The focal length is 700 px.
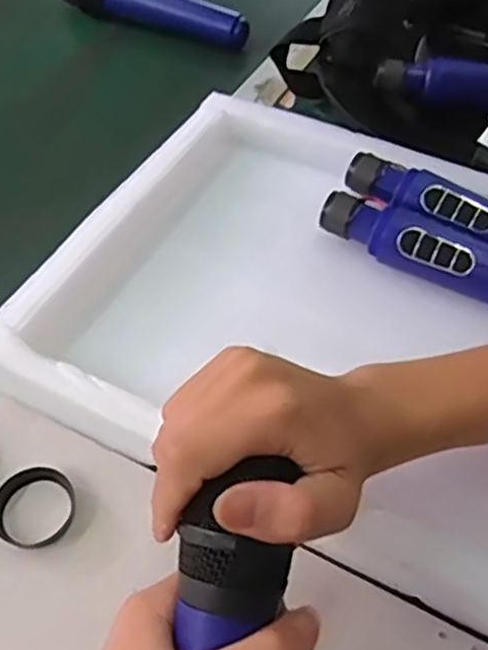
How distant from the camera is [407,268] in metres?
0.460

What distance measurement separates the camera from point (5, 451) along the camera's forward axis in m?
0.415

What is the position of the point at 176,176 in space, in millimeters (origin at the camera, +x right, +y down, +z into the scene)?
(-46, -103, 490)

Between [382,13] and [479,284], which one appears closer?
[479,284]

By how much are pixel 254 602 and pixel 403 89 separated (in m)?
0.433

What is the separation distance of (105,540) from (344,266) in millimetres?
232

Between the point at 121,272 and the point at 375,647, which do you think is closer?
the point at 375,647

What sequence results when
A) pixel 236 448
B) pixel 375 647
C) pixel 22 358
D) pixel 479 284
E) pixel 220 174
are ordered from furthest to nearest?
pixel 220 174, pixel 479 284, pixel 22 358, pixel 375 647, pixel 236 448

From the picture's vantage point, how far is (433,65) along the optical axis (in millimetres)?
543

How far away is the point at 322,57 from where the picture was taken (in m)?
0.598

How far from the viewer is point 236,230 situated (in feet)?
1.587

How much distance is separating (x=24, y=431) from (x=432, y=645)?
0.832ft

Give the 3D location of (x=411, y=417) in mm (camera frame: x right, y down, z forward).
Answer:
(78, 43, 320)

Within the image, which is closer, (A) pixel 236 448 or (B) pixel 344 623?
(A) pixel 236 448

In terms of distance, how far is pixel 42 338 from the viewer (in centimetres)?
42.0

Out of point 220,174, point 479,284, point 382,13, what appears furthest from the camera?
point 382,13

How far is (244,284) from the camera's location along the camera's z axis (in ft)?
1.532

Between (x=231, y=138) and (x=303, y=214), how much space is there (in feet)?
0.298

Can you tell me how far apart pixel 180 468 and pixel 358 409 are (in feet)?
0.316

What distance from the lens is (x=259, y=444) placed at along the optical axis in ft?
0.879

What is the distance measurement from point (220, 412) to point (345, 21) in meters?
0.436

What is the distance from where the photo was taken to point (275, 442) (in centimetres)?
27.0

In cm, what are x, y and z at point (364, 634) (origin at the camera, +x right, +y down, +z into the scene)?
(6.1, 15.5, 35.1)
